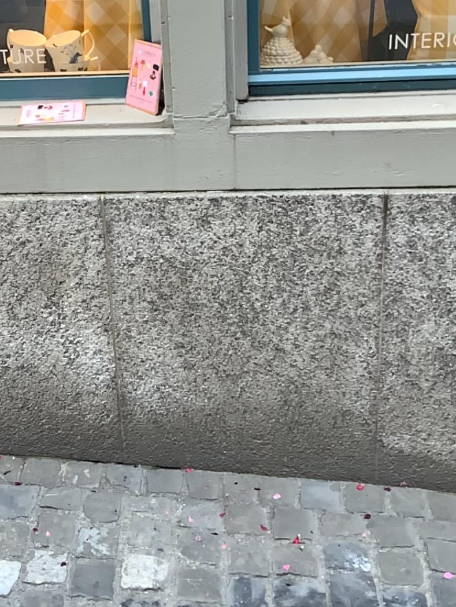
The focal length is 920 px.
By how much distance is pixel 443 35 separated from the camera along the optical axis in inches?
81.3

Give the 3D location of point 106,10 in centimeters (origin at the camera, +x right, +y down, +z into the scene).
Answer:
(-31, -74, 225)

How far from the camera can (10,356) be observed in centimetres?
221

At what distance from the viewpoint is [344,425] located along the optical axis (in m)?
2.28

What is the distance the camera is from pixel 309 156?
197cm

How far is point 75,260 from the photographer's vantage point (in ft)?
6.84

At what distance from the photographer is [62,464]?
232 centimetres

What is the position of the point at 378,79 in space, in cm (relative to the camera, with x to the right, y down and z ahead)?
(34, -50, 203)

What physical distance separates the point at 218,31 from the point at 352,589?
1218 mm

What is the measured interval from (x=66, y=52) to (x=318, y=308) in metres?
0.86

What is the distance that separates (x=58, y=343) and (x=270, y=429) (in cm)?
56

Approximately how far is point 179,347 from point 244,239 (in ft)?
1.05

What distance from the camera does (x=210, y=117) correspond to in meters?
1.94

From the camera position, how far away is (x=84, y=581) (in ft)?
6.62

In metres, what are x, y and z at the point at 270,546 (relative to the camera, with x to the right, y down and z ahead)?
(0.09, 0.54, 2.15)

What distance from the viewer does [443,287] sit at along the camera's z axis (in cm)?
209
